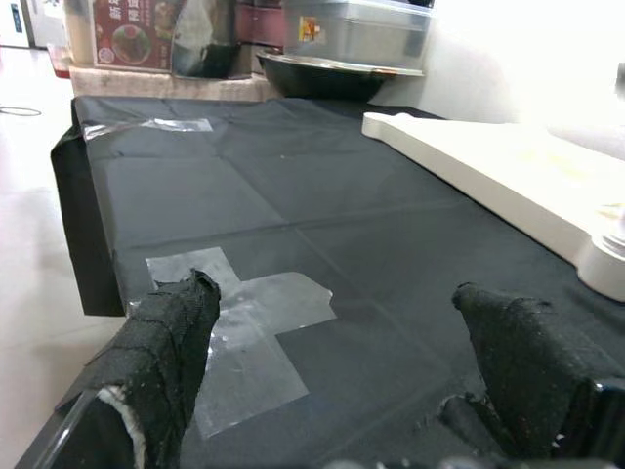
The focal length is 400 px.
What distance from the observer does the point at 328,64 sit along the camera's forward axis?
2.922ft

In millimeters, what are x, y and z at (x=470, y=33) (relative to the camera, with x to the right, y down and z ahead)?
(352, -465, 918)

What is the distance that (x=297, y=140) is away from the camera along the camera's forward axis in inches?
24.92

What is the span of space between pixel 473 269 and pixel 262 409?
0.23m

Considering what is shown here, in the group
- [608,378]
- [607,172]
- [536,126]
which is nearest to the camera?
[608,378]

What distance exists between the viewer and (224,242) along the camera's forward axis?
329 millimetres

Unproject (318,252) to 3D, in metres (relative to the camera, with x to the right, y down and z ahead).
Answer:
(0.001, 0.014, 0.338)

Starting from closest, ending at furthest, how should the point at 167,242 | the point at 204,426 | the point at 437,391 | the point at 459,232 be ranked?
the point at 204,426
the point at 437,391
the point at 167,242
the point at 459,232

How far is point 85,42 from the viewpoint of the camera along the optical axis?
963mm

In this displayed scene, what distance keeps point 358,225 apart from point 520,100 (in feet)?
2.19

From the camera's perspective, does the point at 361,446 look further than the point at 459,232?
No

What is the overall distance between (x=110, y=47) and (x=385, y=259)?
97.7 centimetres

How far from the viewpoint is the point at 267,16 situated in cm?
111.0

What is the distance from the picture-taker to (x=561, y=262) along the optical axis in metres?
0.38

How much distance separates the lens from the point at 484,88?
3.003 feet

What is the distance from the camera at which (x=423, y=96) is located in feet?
3.45

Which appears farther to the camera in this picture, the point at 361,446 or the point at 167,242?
the point at 167,242

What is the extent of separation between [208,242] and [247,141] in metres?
0.30

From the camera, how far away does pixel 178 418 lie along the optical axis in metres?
0.08

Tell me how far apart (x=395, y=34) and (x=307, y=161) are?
57.0 centimetres

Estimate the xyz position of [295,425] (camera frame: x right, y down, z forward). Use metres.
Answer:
(-0.010, 0.090, 0.189)

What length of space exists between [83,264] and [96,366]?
0.93 metres

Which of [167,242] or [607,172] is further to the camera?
[607,172]
